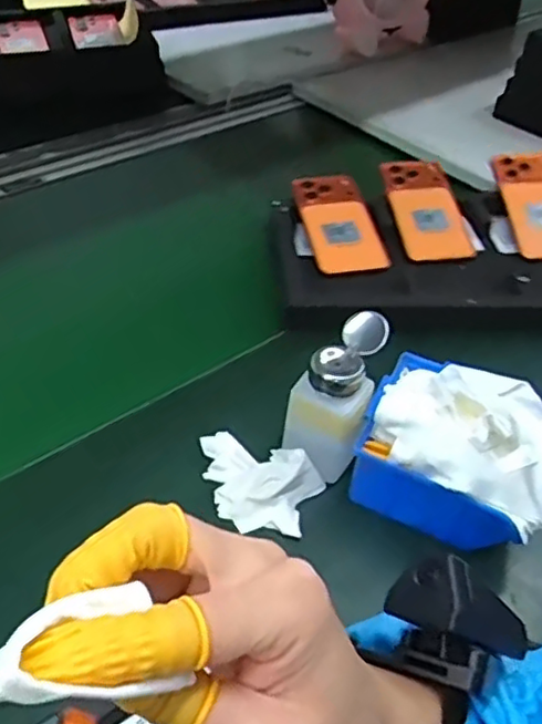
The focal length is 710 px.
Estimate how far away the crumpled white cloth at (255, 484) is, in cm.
53.9
